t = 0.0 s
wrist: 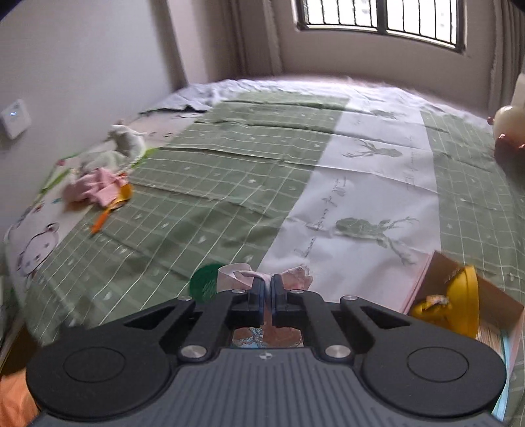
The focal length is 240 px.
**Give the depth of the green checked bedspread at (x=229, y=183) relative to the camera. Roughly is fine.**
About 0.55 metres

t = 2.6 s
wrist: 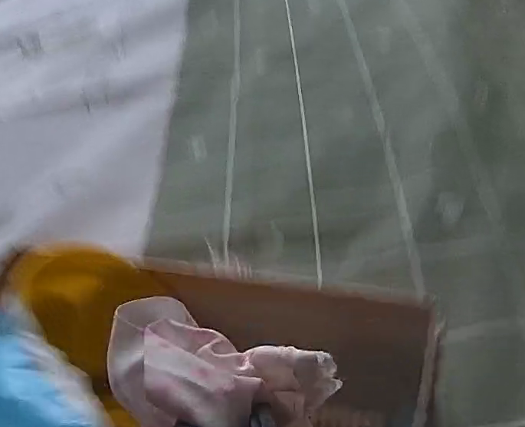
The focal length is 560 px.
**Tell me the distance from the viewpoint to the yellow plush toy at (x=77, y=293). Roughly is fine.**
About 0.20 metres

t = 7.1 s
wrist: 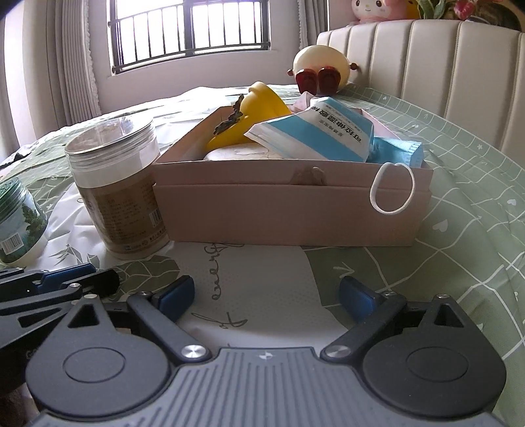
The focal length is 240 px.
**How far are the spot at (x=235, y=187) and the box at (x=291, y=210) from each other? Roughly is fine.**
About 0.04 metres

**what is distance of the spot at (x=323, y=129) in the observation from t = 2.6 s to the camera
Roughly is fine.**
About 0.37 metres

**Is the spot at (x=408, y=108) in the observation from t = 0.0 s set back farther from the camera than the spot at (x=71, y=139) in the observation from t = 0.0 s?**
Nope

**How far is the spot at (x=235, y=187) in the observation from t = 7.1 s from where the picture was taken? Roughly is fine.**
About 0.15 metres

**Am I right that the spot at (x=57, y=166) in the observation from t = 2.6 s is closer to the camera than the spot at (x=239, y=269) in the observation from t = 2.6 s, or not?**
Nope

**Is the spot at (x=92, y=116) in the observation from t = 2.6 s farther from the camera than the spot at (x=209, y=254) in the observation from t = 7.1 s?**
Yep

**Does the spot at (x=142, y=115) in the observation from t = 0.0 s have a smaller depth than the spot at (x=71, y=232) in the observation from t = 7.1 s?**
Nope

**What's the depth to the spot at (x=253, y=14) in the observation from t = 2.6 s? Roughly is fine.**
About 0.51 metres

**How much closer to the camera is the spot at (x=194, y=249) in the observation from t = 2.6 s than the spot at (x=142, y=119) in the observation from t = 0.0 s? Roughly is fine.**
0.73 metres

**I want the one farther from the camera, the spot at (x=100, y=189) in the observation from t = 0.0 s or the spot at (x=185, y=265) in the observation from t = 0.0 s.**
The spot at (x=100, y=189) in the observation from t = 0.0 s

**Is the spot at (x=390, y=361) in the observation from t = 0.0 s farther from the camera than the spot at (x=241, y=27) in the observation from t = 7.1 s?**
Nope

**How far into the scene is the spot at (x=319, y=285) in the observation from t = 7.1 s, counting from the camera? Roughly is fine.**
About 0.15 metres

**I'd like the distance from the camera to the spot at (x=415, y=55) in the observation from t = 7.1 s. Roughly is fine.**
About 0.49 metres

